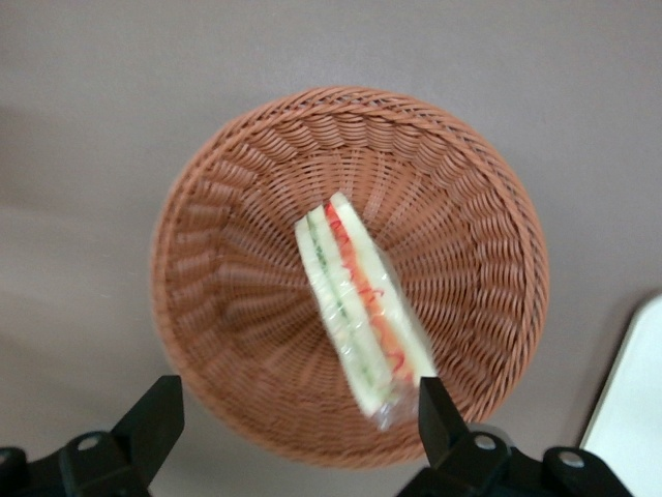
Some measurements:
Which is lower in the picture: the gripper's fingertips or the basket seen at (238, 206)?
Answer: the gripper's fingertips
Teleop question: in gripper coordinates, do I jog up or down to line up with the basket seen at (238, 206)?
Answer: up
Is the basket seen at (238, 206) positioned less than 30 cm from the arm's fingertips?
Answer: yes
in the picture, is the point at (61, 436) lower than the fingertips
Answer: yes
